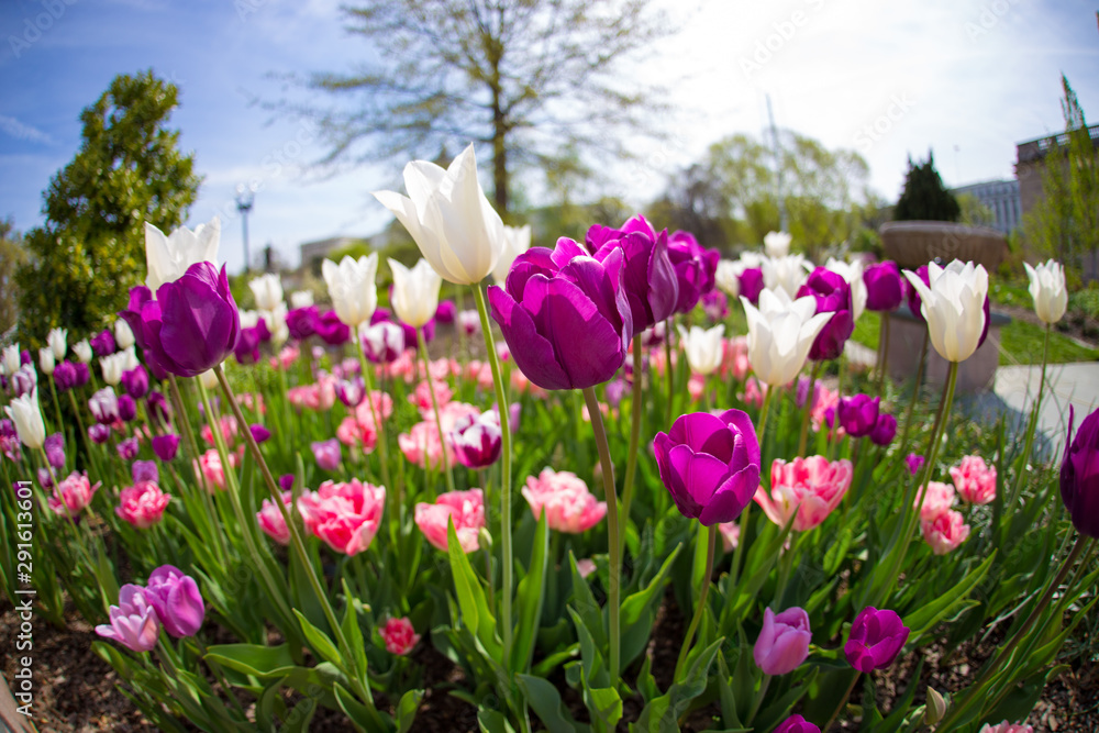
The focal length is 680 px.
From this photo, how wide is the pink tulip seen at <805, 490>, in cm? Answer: 7.5 cm.
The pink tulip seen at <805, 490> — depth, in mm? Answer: 527 mm.
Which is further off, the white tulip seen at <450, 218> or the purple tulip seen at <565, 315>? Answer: The white tulip.
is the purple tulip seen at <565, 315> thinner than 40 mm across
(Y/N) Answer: N.
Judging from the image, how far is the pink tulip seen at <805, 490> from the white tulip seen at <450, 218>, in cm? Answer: 33.9 cm.
